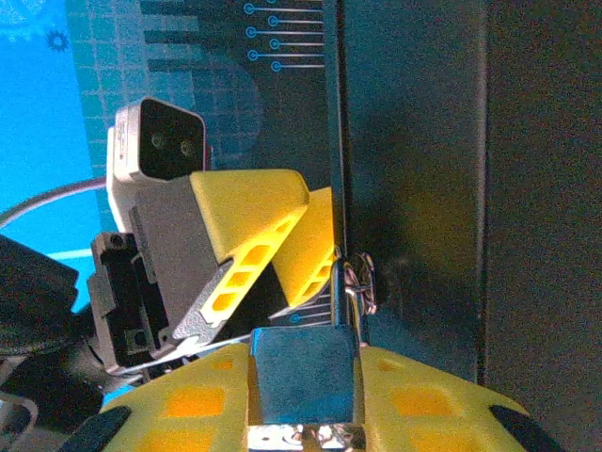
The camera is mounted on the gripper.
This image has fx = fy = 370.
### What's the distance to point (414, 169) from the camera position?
9.5cm

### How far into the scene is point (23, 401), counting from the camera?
19.3cm

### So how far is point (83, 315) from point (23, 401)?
5.1cm

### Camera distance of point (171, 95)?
60.3cm

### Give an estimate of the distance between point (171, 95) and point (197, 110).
4.6cm

